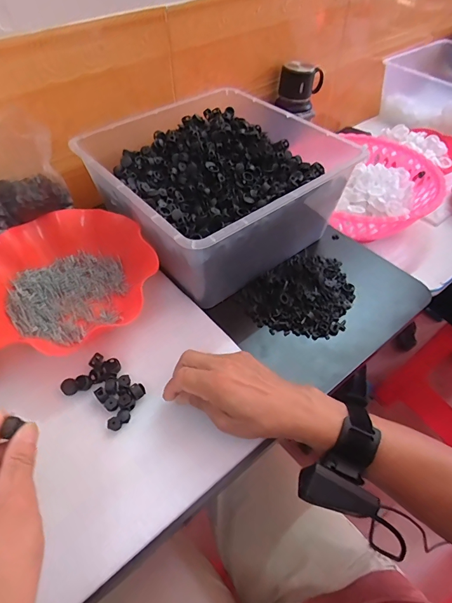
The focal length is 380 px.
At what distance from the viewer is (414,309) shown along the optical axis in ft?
1.636

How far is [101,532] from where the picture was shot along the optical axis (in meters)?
0.333

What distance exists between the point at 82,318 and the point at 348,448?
34.2 centimetres

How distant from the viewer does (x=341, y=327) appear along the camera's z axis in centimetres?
48.1

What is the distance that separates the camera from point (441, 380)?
1.353 metres

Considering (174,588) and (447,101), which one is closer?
(174,588)

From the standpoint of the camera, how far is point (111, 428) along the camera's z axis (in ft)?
1.266

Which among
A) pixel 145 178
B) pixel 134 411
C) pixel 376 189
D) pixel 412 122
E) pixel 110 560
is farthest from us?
pixel 412 122

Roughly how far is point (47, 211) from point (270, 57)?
1.708 ft

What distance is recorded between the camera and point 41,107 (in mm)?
529

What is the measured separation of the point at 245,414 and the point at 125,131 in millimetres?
444

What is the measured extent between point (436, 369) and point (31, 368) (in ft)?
4.462

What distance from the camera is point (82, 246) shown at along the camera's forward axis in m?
0.533

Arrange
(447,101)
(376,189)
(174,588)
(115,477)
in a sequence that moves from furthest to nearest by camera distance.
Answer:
(447,101) > (376,189) > (174,588) > (115,477)

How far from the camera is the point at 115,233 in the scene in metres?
0.517

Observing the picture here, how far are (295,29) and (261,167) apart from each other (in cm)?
38.0

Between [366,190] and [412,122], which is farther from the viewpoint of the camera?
[412,122]

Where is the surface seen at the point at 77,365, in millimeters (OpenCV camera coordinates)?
(-169, 73, 429)

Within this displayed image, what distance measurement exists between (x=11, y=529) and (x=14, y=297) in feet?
1.022

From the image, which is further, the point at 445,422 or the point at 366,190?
the point at 445,422

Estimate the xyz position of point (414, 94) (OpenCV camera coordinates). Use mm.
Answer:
(468, -514, 934)

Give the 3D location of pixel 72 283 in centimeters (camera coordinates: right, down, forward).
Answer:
(-20.7, -2.5, 50.8)

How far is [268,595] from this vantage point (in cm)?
44.2
